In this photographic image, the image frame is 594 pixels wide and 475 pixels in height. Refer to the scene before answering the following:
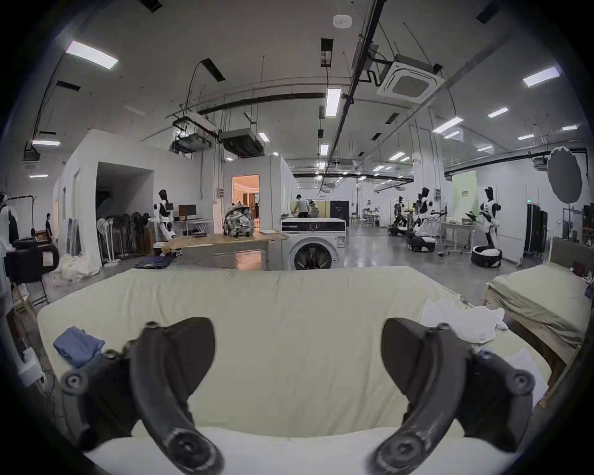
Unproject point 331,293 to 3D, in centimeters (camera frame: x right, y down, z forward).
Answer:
(15.9, 25.2, 76.6)

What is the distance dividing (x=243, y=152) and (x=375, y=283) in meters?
6.485

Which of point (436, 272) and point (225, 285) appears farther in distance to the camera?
point (436, 272)

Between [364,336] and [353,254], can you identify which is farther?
[353,254]

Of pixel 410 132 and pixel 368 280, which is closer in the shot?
pixel 368 280

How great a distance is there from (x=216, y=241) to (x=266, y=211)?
5517 millimetres

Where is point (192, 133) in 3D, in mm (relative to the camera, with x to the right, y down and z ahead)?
(-3400, -3400, 4445)

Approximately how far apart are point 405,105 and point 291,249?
24.710 ft

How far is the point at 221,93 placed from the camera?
4330mm

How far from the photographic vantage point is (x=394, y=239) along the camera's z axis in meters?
5.354

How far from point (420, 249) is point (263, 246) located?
3.904 meters

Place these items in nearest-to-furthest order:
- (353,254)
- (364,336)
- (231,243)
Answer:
(364,336)
(231,243)
(353,254)

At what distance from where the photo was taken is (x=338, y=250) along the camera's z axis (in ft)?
5.234

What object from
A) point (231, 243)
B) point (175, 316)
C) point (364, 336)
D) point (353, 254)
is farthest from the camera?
point (353, 254)

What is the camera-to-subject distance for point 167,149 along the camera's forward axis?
4.528m

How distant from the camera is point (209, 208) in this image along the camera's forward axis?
19.471 feet

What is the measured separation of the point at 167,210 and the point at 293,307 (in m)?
4.057

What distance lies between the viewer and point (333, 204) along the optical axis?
7.885 m

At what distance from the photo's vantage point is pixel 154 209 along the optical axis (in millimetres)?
3048

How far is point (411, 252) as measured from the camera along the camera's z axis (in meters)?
3.763

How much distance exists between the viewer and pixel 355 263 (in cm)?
332.1

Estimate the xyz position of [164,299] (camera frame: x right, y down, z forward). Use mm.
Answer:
(-600, 282, 618)

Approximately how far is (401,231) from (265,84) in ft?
22.402
